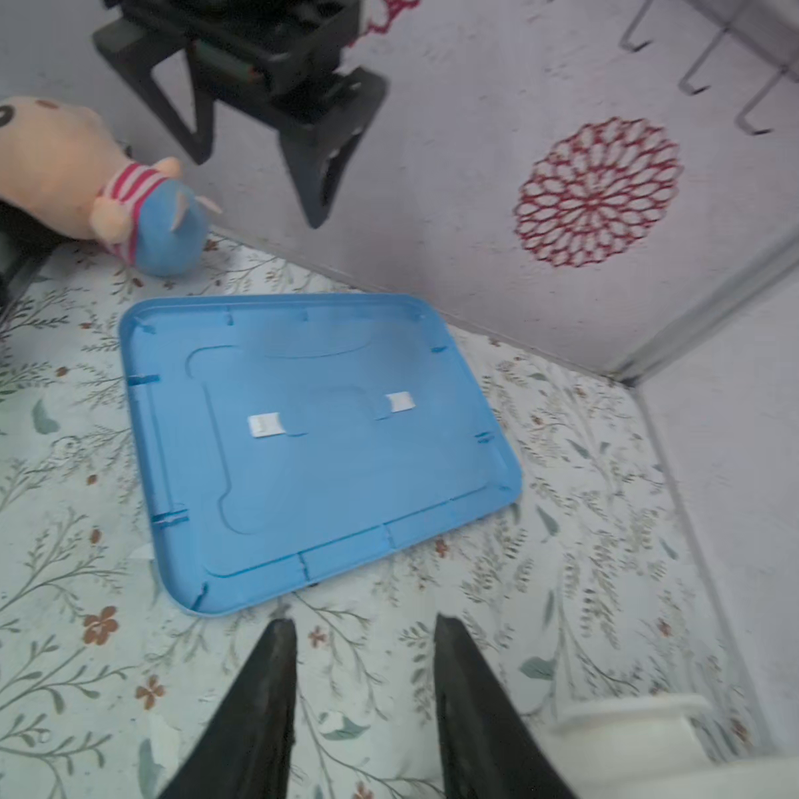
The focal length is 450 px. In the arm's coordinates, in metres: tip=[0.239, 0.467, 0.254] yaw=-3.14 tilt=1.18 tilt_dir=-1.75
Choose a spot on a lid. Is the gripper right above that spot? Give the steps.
Lid: pixel (313, 443)
Spot straight below the gripper: (204, 726)
Error right in the image ≈ 0.048 m
Error up in the image ≈ 0.182 m
Image right, in the arm's axes = (cos(yaw), sin(yaw)) = (cos(-3.14), sin(-3.14)) = (-1.000, -0.002)
Image up, in the arm's axes = (-sin(yaw), cos(yaw)) = (0.002, -1.000)
Move = error right · image right + error up · image up = 0.048 · (-1.000, -0.002) + 0.182 · (0.002, -1.000) = (-0.048, -0.182) m
Goal = tip + move = (0.239, 0.467) + (-0.048, -0.182) = (0.191, 0.285) m
Distance to move = √((-0.048)² + (-0.182)²) = 0.188 m
Lined up (within 0.02 m)? 0.188 ≥ 0.02, so no
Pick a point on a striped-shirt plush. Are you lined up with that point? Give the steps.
Striped-shirt plush: pixel (78, 180)
Spot straight below the gripper: (204, 726)
Error right in the image ≈ -0.166 m
Error up in the image ≈ 0.300 m
Image right, in the arm's axes = (cos(yaw), sin(yaw)) = (cos(-3.14), sin(-3.14)) = (-1.000, -0.002)
Image up, in the arm's axes = (-sin(yaw), cos(yaw)) = (0.002, -1.000)
Move = error right · image right + error up · image up = -0.166 · (-1.000, -0.002) + 0.300 · (0.002, -1.000) = (0.167, -0.300) m
Goal = tip + move = (0.239, 0.467) + (0.167, -0.300) = (0.406, 0.167) m
Distance to move = √(0.167² + (-0.300)²) = 0.343 m
Lined up (within 0.02 m)? 0.343 ≥ 0.02, so no
